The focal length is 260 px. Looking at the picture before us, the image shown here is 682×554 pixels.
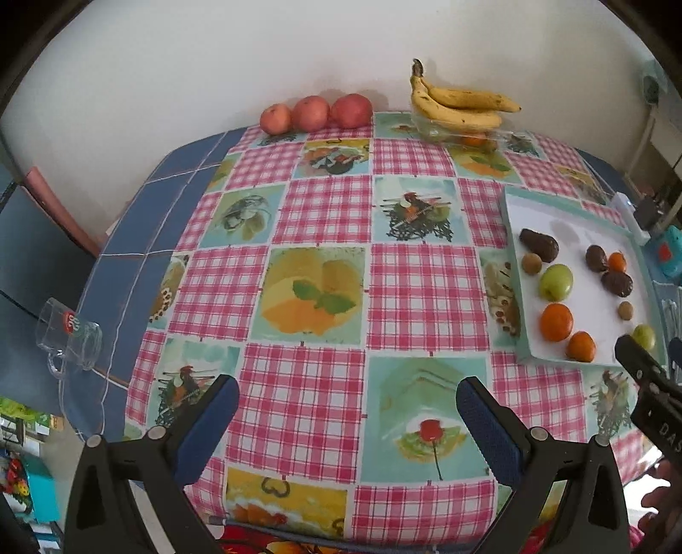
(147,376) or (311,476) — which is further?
(147,376)

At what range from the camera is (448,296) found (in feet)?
0.827

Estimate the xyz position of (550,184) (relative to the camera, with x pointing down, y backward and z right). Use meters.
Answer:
(-0.193, -0.304, 0.343)

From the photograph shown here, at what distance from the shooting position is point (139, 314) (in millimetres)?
289

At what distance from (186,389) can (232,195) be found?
29.5cm

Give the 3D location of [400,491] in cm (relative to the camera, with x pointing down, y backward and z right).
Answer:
(15.8, -17.1, 4.5)

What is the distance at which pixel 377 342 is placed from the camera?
24.0cm

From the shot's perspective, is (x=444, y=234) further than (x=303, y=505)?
Yes

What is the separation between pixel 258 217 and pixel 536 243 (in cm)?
35.9

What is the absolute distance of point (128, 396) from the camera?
0.233m

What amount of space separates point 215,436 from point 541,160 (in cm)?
59.9

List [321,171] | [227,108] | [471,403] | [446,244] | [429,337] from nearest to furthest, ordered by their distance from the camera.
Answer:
[471,403], [429,337], [446,244], [321,171], [227,108]

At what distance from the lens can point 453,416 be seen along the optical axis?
0.198 m

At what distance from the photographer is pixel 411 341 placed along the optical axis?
237mm

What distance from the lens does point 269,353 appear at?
0.245m

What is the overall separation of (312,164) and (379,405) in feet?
1.149

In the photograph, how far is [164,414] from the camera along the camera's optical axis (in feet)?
0.720
